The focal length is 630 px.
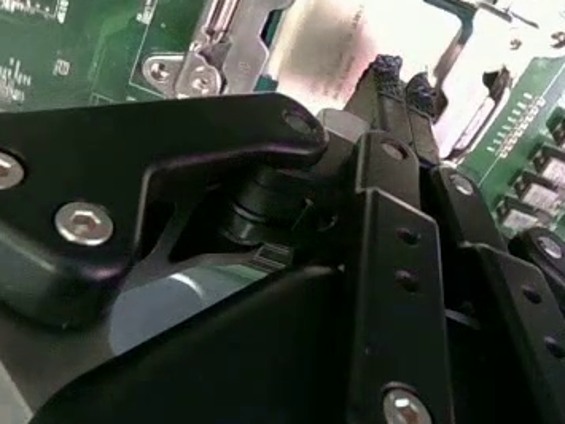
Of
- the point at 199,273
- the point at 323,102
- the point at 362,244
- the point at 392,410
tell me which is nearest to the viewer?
the point at 392,410

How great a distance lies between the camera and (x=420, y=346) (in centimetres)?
7.2

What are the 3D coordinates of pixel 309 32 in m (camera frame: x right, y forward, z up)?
(0.007, 0.158, 0.046)

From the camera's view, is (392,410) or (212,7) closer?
(392,410)

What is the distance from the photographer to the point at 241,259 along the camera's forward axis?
0.11 meters

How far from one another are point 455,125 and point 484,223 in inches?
2.70

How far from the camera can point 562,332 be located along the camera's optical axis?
8.6 centimetres

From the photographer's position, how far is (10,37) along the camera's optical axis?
17.5 cm

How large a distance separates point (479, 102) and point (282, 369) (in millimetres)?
120

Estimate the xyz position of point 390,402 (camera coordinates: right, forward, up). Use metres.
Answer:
(0.011, 0.064, -0.019)

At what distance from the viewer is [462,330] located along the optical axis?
0.09 m

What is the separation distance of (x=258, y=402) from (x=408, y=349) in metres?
0.02

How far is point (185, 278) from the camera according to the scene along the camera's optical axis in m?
0.21

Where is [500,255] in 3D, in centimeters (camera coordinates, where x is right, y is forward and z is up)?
(3.4, 9.8, -0.7)

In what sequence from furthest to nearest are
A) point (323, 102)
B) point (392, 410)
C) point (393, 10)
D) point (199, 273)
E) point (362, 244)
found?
point (199, 273)
point (323, 102)
point (393, 10)
point (362, 244)
point (392, 410)

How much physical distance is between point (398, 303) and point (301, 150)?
0.133 feet

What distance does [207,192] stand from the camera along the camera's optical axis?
11.0 centimetres

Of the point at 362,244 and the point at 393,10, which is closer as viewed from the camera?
the point at 362,244

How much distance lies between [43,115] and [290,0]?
0.09 m

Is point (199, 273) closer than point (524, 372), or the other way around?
point (524, 372)

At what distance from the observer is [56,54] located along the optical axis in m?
0.18

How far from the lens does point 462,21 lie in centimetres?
15.2

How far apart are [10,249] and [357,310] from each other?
3.8cm
